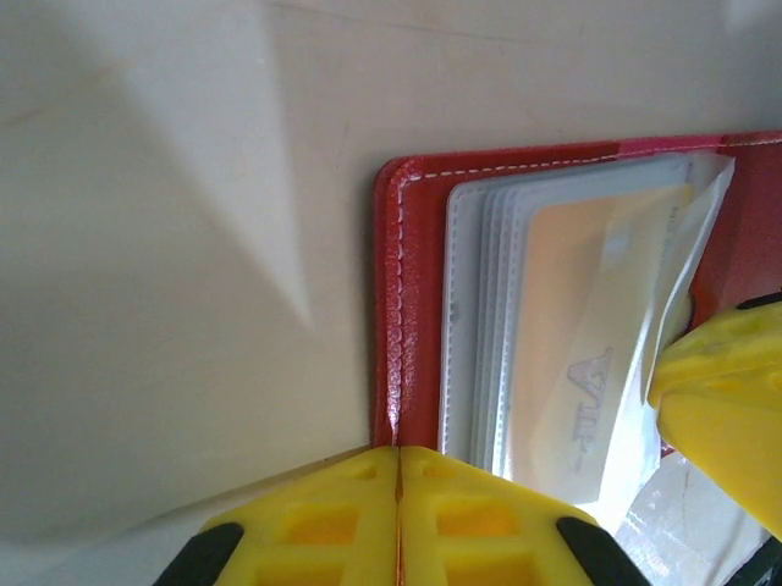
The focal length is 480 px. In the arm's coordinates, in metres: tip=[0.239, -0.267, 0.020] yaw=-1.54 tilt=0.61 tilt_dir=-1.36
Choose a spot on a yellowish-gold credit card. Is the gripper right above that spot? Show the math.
Yellowish-gold credit card: at (574, 342)
Where the gripper would land: (392, 463)
Error right in the image ≈ 0.043 m
Error up in the image ≈ 0.018 m
Image right, in the arm's axes = (cos(yaw), sin(yaw)) = (cos(-1.54), sin(-1.54)) = (0.031, -1.000)
Image up, in the arm's axes = (-sin(yaw), cos(yaw)) = (1.000, 0.031)
Move = error right · image right + error up · image up = 0.043 · (0.031, -1.000) + 0.018 · (1.000, 0.031) = (0.019, -0.042) m
Target = tip + move = (0.239, -0.267) + (0.019, -0.042) = (0.258, -0.309) m
Distance to move = √(0.019² + (-0.042)²) = 0.046 m
Lined up (within 0.02 m)? 0.046 ≥ 0.02, so no
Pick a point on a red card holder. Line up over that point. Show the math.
Red card holder: at (417, 293)
Where the gripper would land: (392, 463)
Error right in the image ≈ 0.002 m
Error up in the image ≈ 0.037 m
Image right, in the arm's axes = (cos(yaw), sin(yaw)) = (cos(-1.54), sin(-1.54)) = (0.031, -1.000)
Image up, in the arm's axes = (-sin(yaw), cos(yaw)) = (1.000, 0.031)
Move = error right · image right + error up · image up = 0.002 · (0.031, -1.000) + 0.037 · (1.000, 0.031) = (0.037, -0.001) m
Target = tip + move = (0.239, -0.267) + (0.037, -0.001) = (0.276, -0.268) m
Distance to move = √(0.037² + (-0.001)²) = 0.037 m
Lined up already (within 0.02 m)? 0.037 ≥ 0.02, so no
